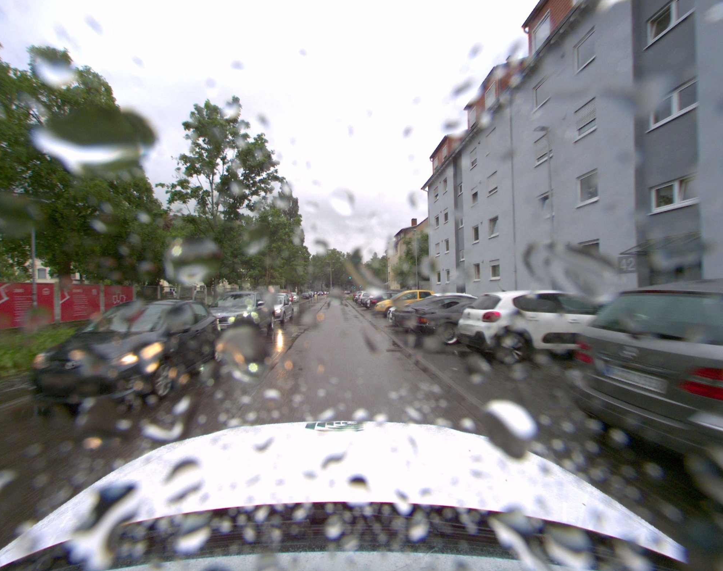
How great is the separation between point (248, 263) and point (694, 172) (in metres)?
32.2

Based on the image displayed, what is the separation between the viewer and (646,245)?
41.2ft

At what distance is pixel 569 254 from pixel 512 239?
16.8 feet

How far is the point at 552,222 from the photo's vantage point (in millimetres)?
16785

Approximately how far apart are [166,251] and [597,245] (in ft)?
67.4

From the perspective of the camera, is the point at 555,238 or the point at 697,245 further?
the point at 555,238

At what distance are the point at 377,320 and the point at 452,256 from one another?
632 inches

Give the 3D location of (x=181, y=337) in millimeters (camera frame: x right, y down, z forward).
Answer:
(-2978, 842, 5510)

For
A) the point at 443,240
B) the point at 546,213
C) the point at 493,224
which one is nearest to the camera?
the point at 546,213

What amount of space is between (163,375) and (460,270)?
28121mm

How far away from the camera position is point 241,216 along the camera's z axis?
59.5ft

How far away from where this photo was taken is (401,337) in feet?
39.1

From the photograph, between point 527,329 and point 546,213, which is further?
point 546,213

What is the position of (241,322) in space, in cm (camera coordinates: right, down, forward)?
(-377, 115, 1061)

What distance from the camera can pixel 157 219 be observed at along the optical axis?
17.4 meters

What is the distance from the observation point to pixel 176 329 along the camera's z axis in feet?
17.5

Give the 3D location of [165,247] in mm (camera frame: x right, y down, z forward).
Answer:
(-10740, -2058, 18268)

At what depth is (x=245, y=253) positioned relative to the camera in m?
35.2

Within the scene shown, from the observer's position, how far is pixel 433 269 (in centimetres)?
3751

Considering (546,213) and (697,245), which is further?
(546,213)

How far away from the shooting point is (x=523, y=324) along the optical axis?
7414 mm

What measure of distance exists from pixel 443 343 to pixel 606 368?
6.88 metres

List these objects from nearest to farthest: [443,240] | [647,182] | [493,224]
[647,182] → [493,224] → [443,240]
